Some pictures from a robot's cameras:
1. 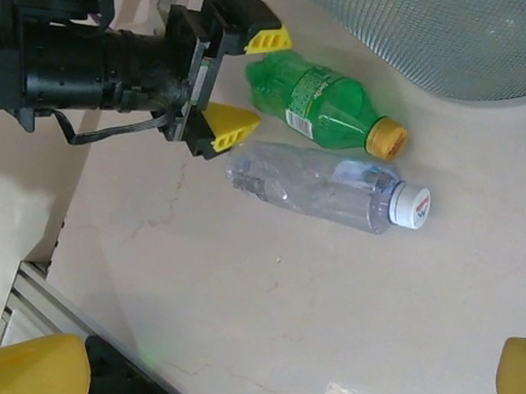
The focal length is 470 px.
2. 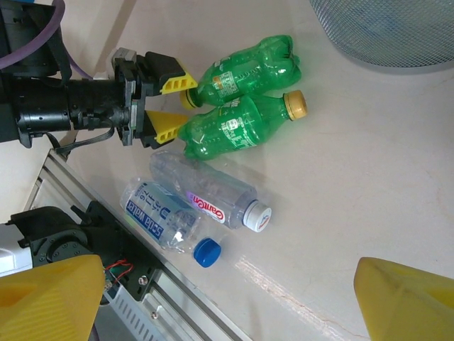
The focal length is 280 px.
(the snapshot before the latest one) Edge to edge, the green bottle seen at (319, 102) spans 57mm.
